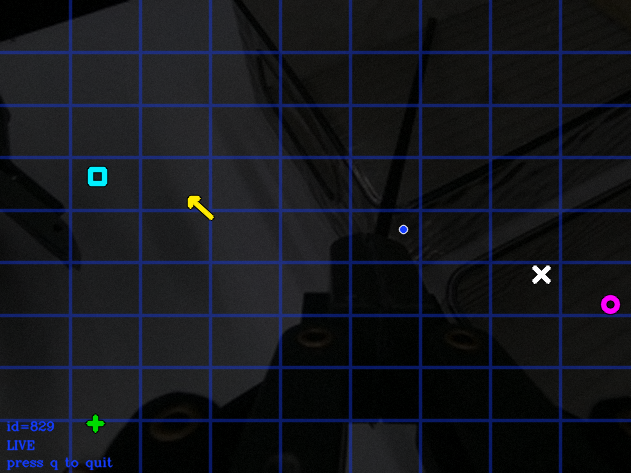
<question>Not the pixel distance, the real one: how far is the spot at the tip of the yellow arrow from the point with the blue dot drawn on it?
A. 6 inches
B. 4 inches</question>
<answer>A</answer>
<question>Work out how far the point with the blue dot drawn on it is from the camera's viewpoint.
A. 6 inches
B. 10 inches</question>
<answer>A</answer>
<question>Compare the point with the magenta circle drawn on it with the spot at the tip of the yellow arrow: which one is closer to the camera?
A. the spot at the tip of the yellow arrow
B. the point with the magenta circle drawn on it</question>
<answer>B</answer>
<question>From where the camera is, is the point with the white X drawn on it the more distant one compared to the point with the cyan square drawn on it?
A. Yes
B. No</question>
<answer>B</answer>
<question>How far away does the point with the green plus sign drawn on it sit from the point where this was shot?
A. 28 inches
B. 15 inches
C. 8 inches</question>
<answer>C</answer>
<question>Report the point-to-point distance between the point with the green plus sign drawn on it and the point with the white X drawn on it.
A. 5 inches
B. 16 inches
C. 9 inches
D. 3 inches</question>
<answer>C</answer>
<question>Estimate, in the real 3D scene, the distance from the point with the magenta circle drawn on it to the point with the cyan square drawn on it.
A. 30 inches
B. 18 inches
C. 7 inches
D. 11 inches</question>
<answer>D</answer>
